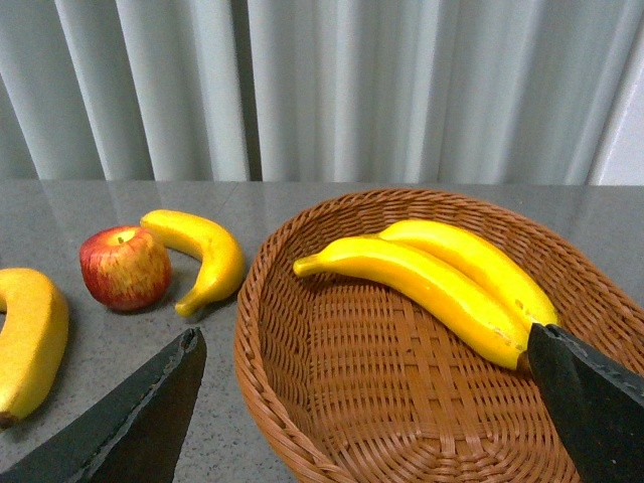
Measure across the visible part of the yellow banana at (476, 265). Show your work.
Actual size ≈ 16.5 cm
Endpoints: (404, 220), (558, 317)
Size in the image = √((558 - 404)² + (317 - 220)²) = 182 px
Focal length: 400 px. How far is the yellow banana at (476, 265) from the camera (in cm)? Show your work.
Distance = focal length × actual size / size in the image = 400 × 16.5 / 182 = 36.3 cm
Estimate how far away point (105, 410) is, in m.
0.070
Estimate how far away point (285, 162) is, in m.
0.642
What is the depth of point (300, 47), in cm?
57.2
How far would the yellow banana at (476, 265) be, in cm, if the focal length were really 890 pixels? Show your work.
Distance = focal length × actual size / size in the image = 890 × 16.5 / 182 = 80.7 cm
